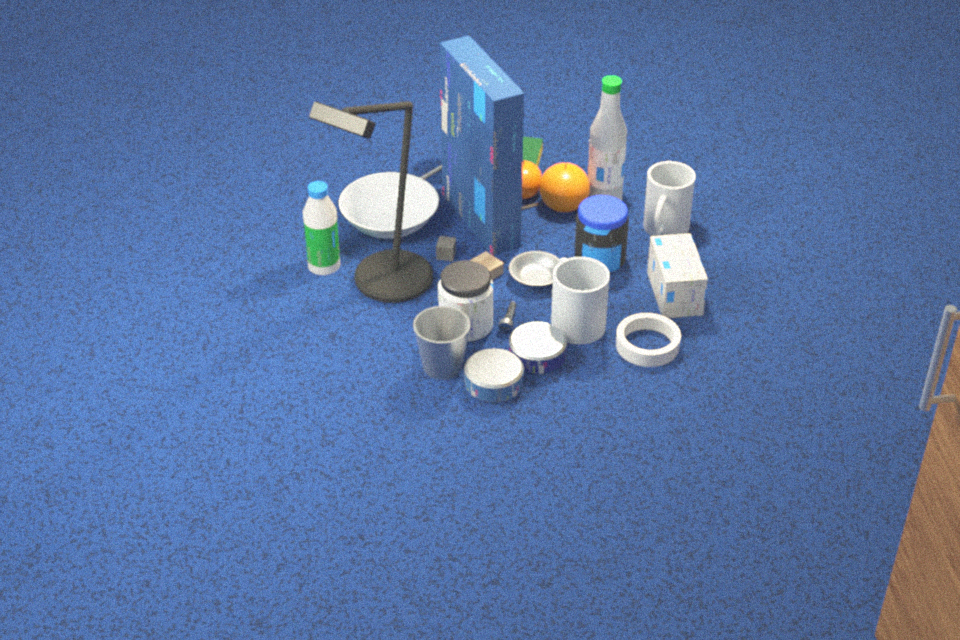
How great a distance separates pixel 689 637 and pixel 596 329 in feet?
1.837

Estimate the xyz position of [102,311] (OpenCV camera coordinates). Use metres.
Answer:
(-0.583, -0.013, 2.301)

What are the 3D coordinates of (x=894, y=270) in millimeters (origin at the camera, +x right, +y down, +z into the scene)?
(662, -79, 2379)

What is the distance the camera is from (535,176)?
2.494m

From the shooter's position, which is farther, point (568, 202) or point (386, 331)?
point (568, 202)

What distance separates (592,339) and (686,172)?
366 mm

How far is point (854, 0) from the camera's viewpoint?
3.058 metres

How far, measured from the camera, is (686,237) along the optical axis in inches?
91.55

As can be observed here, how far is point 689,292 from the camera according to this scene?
2.260 metres

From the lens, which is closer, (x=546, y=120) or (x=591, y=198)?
(x=591, y=198)

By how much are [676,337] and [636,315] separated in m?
0.075

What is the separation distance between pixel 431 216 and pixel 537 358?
14.87 inches

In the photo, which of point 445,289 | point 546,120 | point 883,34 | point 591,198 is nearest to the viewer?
point 445,289

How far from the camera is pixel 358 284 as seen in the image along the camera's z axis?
7.641 feet

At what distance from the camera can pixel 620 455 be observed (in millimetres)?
2065

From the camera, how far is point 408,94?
109.50 inches

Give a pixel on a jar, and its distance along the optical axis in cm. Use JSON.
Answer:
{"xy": [469, 294], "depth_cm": 218.5}

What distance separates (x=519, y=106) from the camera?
2.247 meters
